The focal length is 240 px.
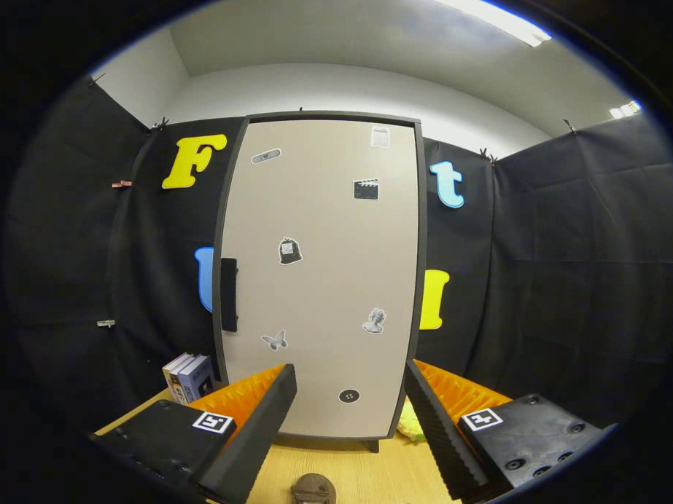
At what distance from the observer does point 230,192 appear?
0.430 metres

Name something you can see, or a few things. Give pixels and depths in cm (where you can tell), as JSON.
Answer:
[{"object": "yellow-green cloth", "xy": [410, 428], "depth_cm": 41.8}, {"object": "closed shoe cabinet", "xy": [323, 277], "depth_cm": 40.7}, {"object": "light wooden counter", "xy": [381, 470]}]

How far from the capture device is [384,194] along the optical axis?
0.411 metres

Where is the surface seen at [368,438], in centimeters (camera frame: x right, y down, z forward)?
(6.4, 48.4, 37.5)

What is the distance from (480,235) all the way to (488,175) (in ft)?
1.436

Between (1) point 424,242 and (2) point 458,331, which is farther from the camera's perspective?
(2) point 458,331

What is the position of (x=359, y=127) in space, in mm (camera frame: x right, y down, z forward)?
(43, -295, 427)

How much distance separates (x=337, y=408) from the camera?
385mm

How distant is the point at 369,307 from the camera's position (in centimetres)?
39.7

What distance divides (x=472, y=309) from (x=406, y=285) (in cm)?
90.2

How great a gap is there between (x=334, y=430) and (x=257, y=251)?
46.9 cm

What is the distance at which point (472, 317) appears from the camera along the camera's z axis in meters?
1.039

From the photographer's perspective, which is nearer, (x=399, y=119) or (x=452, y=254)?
(x=399, y=119)

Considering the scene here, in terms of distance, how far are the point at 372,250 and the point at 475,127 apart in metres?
1.657

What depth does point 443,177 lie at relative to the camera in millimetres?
1068

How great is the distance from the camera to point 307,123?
434 mm

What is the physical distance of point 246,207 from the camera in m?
0.425
